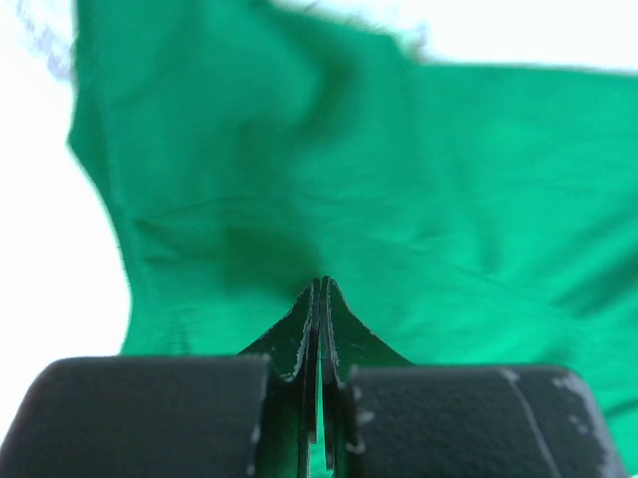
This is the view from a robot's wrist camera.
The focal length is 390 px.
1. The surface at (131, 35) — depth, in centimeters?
11.3 cm
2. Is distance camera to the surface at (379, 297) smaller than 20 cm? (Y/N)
Y
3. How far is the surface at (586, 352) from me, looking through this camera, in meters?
0.204 m
